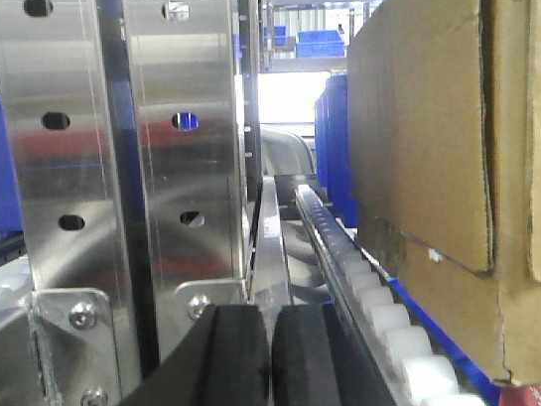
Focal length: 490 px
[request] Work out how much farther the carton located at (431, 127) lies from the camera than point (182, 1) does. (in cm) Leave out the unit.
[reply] 4.4
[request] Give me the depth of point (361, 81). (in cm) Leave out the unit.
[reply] 45.6
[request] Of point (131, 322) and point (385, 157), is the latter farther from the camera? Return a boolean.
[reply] true
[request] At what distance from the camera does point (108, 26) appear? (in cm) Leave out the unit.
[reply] 22.1
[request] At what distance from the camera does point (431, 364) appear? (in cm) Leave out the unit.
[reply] 24.8
